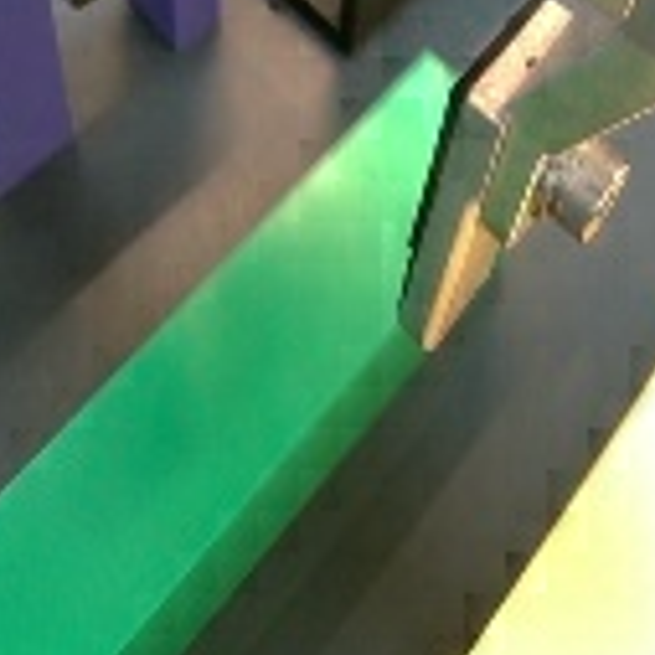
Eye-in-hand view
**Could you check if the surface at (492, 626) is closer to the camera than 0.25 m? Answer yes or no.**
yes

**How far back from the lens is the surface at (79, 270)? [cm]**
about 23.2 cm

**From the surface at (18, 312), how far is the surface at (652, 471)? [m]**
about 0.163 m

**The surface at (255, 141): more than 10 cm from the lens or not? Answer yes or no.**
yes

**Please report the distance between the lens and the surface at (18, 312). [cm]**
about 22.4 cm

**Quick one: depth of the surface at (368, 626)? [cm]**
about 20.1 cm

